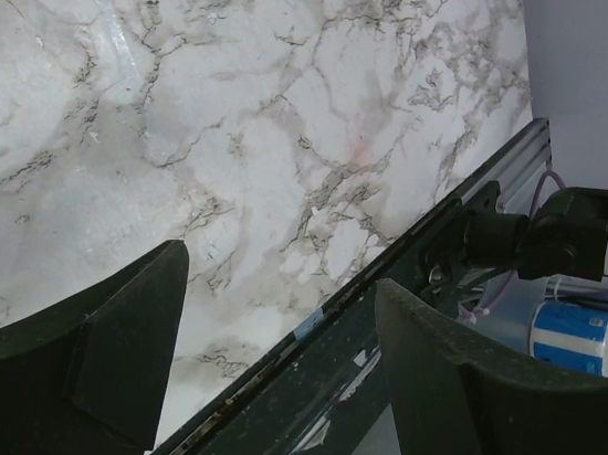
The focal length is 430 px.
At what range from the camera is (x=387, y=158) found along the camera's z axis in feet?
1.293

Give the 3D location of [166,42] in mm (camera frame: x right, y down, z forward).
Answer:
(-75, -101, 235)

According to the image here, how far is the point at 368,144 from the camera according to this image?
0.372 meters

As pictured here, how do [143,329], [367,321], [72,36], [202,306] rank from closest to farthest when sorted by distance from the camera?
[143,329] < [72,36] < [202,306] < [367,321]

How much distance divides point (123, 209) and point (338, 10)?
8.91 inches

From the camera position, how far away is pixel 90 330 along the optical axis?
8.4 cm

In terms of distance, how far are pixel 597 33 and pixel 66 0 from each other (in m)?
0.662

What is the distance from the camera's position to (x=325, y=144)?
0.333 m

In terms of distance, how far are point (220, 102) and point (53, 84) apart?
3.67 inches

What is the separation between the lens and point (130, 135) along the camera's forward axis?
0.739ft

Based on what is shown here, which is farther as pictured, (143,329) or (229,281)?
(229,281)

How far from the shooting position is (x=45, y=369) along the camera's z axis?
0.219 feet

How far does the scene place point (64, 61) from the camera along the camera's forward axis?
200 millimetres

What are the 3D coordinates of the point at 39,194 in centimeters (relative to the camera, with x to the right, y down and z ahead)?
(-12.2, -1.5, 19.6)

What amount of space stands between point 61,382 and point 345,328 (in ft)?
1.034

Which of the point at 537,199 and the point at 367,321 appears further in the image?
the point at 537,199

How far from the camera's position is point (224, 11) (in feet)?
0.856

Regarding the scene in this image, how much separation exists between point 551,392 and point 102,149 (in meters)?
0.218

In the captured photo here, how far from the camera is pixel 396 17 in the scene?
0.389 meters

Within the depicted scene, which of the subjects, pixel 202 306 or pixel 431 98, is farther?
pixel 431 98

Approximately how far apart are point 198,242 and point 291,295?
90 millimetres

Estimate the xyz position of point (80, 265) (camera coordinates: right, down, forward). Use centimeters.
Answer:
(-11.1, 1.9, 21.1)

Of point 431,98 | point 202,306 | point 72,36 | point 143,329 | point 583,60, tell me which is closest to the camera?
point 143,329
